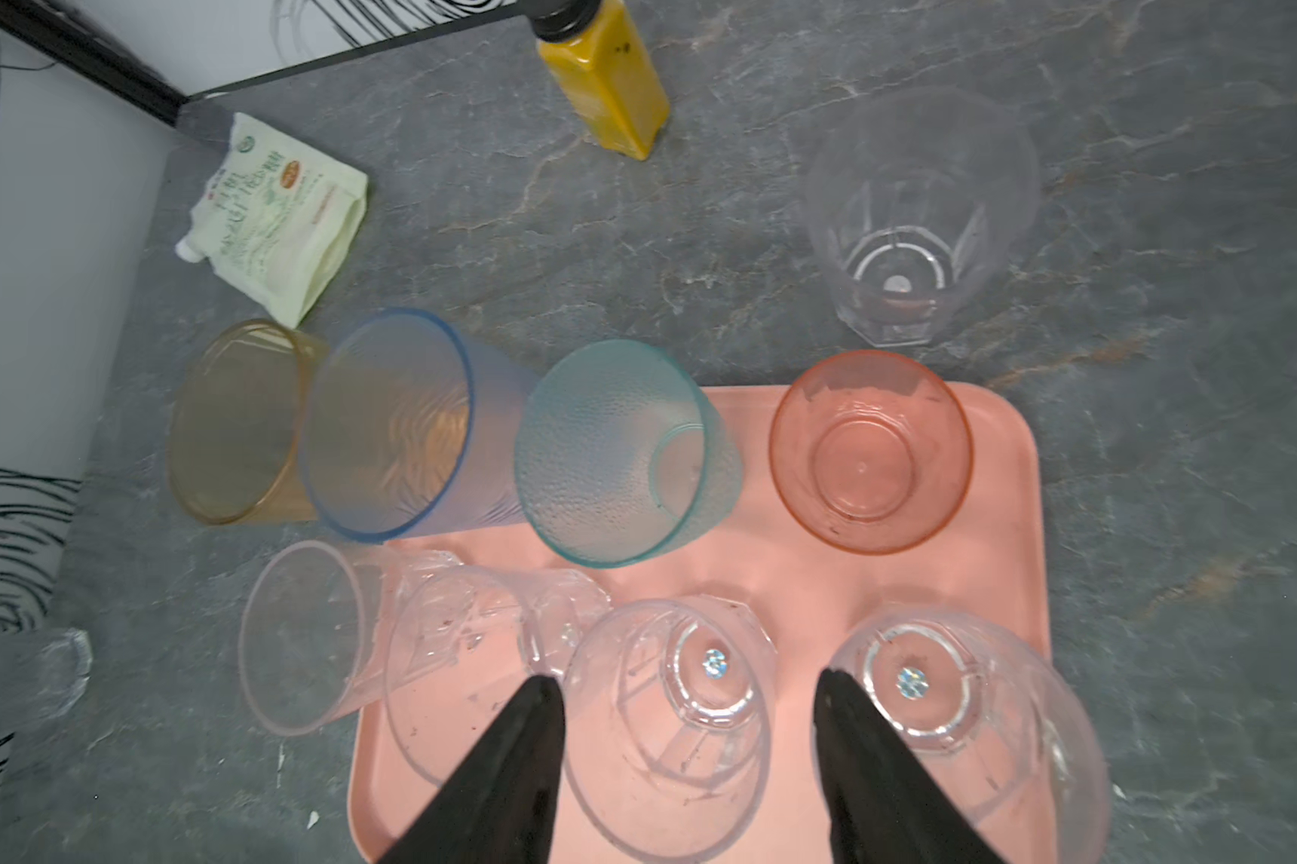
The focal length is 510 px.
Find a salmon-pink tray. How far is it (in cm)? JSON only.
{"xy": [810, 589], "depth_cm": 26.4}
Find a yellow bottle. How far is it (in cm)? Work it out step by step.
Position in the image: (589, 45)
Opposite edges: (554, 77), (638, 35)
Size in the image = sqrt((638 - 554)^2 + (77 - 35)^2) = 94 px
True size: about 5.2 cm
Distance from the camera = focal length * true size / size in the image = 510 * 5.2 / 94 = 28.2 cm
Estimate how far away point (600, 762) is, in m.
0.21
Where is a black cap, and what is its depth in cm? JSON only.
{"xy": [559, 1], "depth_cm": 25.1}
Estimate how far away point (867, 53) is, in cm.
31.0
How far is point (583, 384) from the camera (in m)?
0.20
